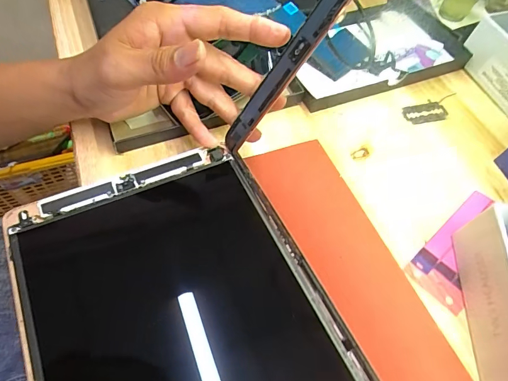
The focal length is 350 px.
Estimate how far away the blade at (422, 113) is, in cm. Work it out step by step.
Edge pixels: (403, 117), (446, 109)
Actual size ≈ 3.9 cm
Size in pixels = sqrt((446 - 403)^2 + (117 - 109)^2) = 44 px
Depth = focal length * actual size / size in pixels = 350 * 3.9 / 44 = 31.0 cm
